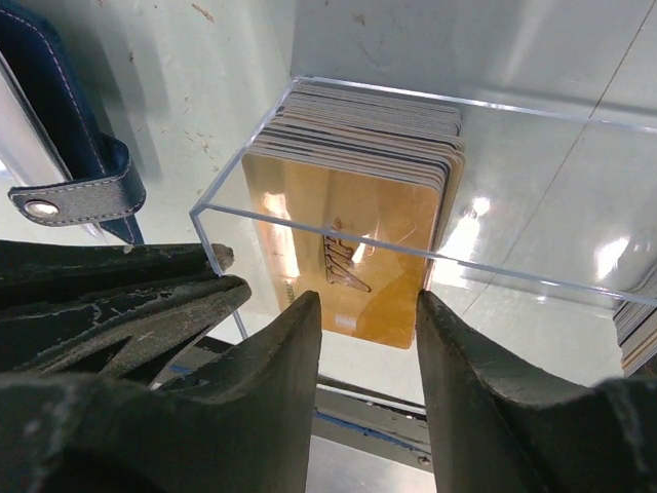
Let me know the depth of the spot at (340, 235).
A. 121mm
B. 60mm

A. 121mm

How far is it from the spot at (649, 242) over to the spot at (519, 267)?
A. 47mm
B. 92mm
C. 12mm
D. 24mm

A. 47mm

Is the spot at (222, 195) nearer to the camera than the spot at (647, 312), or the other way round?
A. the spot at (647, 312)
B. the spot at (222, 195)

B. the spot at (222, 195)

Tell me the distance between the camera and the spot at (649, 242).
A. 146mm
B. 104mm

A. 146mm

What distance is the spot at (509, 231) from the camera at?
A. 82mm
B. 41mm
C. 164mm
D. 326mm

C. 164mm

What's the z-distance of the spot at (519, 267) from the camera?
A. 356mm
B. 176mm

B. 176mm

